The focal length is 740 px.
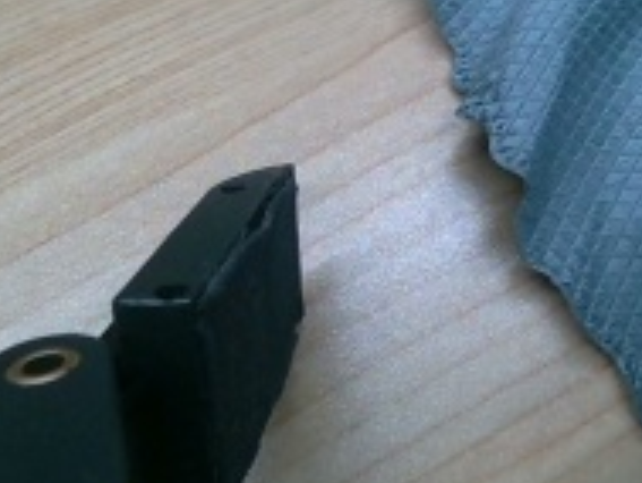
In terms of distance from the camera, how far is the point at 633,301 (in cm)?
9.8

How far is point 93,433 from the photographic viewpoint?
0.061 m

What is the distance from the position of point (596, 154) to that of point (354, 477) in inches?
2.13

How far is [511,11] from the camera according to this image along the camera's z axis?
0.122m

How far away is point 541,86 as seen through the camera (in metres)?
0.109

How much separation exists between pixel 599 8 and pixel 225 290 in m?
0.083

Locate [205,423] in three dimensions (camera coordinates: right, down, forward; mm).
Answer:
(-10, 16, 71)

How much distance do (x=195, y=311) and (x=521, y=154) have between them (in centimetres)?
6.0

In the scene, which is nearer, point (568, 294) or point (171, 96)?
point (568, 294)

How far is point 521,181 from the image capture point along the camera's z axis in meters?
0.114

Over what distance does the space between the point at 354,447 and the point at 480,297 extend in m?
0.027

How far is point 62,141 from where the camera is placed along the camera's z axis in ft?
0.424

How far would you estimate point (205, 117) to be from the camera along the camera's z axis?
0.128m

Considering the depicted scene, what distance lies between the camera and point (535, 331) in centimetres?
10.3

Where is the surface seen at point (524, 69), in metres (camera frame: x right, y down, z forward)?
(0.032, -0.027, 0.112)

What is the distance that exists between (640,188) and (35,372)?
0.074 meters

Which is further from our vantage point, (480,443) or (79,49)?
(79,49)

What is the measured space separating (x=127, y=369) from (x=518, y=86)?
0.072 meters

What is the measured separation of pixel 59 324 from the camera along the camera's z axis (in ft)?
0.376

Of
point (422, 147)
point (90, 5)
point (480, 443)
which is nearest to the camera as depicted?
point (480, 443)

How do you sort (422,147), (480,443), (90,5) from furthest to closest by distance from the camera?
1. (90,5)
2. (422,147)
3. (480,443)

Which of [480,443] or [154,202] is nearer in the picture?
[480,443]

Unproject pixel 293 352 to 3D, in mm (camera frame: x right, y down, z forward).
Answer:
(-3, 15, 106)
